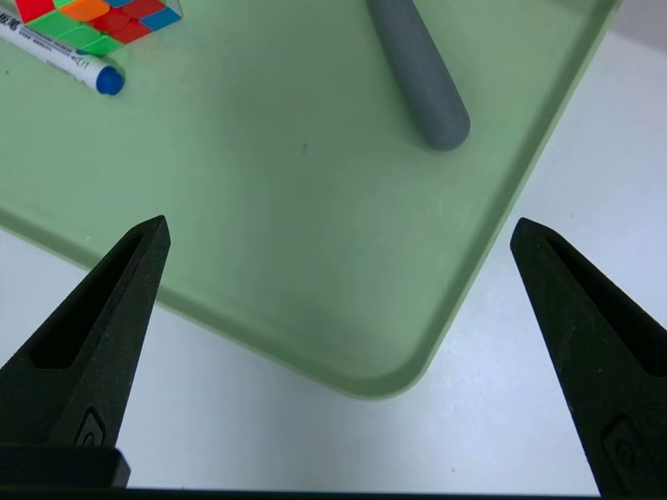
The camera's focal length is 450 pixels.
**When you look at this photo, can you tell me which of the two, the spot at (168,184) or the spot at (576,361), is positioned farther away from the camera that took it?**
The spot at (168,184).

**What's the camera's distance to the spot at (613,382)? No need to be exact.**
0.08 m.

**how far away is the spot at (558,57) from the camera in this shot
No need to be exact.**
0.23 m.

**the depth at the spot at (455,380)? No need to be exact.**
0.26 m.

